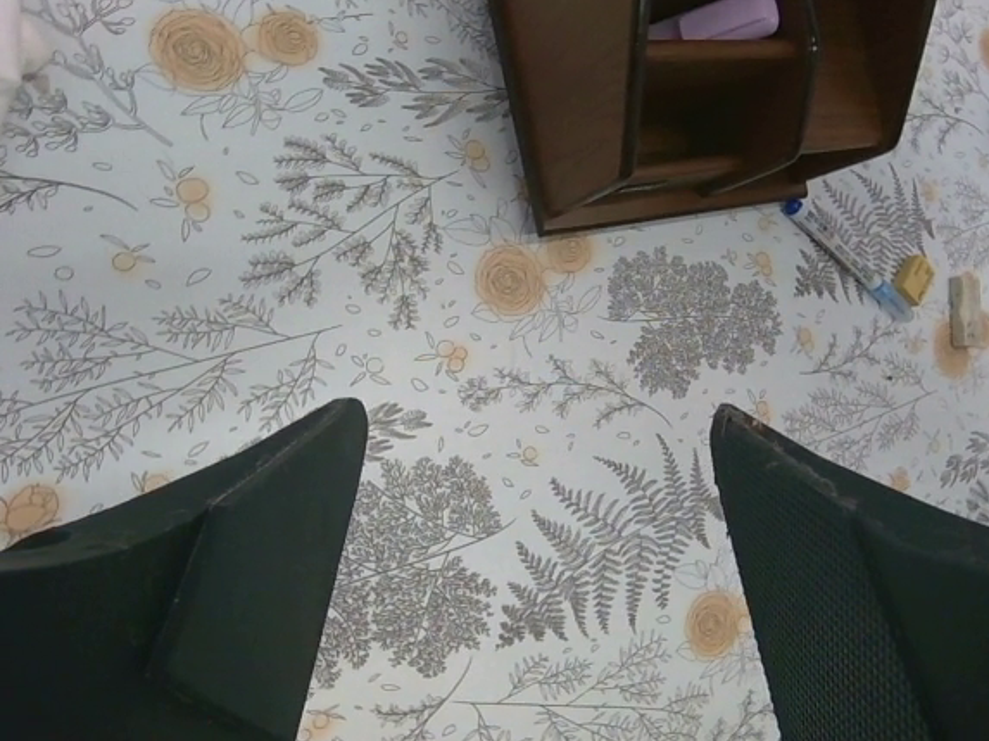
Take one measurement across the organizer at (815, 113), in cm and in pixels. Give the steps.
Real size ≈ 21.6 cm
Opposite edges: (504, 73), (915, 73)
Apparent size = 915 - 504 = 411 px
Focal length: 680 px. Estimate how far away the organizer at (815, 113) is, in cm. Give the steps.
Depth = focal length * real size / apparent size = 680 * 21.6 / 411 = 35.7 cm
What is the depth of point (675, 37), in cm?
32.7
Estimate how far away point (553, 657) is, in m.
0.359
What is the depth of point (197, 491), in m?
0.092
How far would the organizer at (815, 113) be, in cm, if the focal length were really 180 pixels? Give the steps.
Depth = focal length * real size / apparent size = 180 * 21.6 / 411 = 9.5 cm
